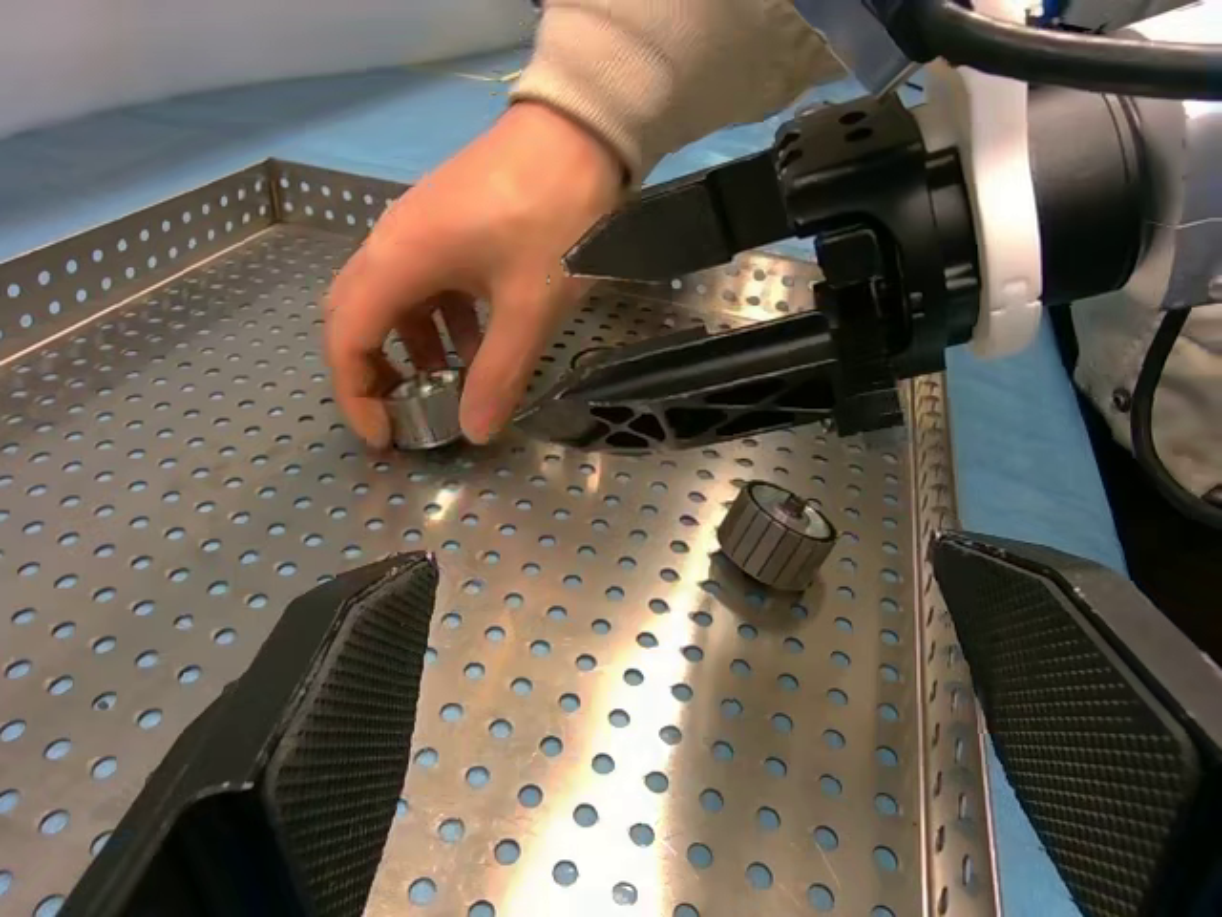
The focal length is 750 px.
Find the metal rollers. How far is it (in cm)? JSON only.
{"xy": [426, 411], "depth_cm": 27.9}
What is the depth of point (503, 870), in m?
0.175
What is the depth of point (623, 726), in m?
0.208
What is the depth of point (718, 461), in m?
0.305
